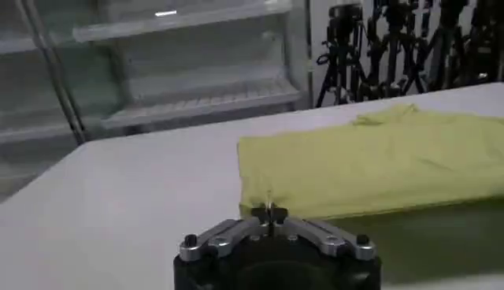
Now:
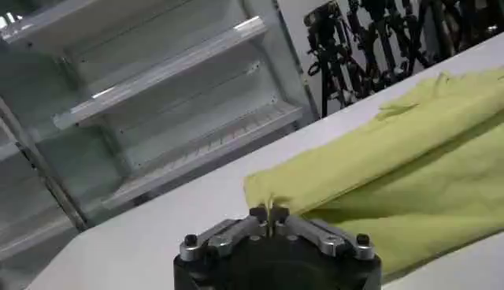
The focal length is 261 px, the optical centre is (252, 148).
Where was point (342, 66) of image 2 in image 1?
[347, 66]
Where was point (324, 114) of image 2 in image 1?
[318, 104]
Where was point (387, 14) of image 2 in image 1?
[403, 31]
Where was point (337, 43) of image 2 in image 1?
[350, 43]
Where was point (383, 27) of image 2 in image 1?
[395, 42]
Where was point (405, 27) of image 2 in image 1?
[415, 49]
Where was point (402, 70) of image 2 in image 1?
[398, 86]
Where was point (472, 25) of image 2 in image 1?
[470, 67]
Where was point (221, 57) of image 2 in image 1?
[243, 20]
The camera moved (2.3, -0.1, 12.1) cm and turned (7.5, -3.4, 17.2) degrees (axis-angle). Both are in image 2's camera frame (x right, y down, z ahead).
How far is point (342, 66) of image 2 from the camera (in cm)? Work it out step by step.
Match in image 1: (347, 66)
Lens distortion: small
Corrected for the turn = (347, 66) rotated by (-7.5, 3.4, -17.2) degrees = (337, 75)
Shift in y = 75 - 66 = 9 px, too small to triangulate
Depth ≈ 113.1 cm
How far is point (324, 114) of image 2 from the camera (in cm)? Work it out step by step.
Match in image 1: (318, 104)
Lens distortion: small
Corrected for the turn = (318, 104) rotated by (-7.5, 3.4, -17.2) degrees = (322, 118)
Shift in y = 118 - 114 = 4 px, too small to triangulate
Depth ≈ 141.2 cm
